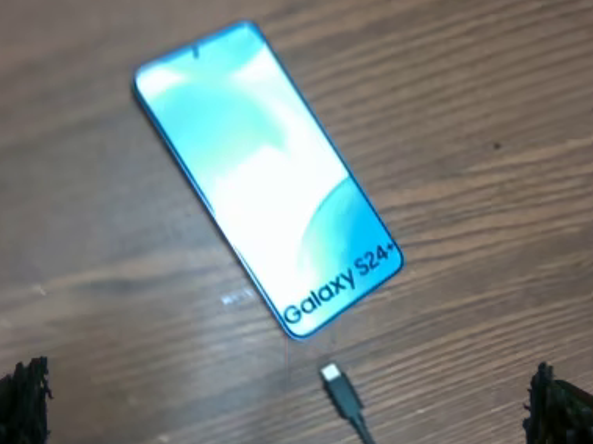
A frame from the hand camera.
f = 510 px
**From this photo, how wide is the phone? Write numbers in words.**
seven centimetres

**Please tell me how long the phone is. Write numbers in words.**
sixteen centimetres

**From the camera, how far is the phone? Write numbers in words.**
twenty-six centimetres

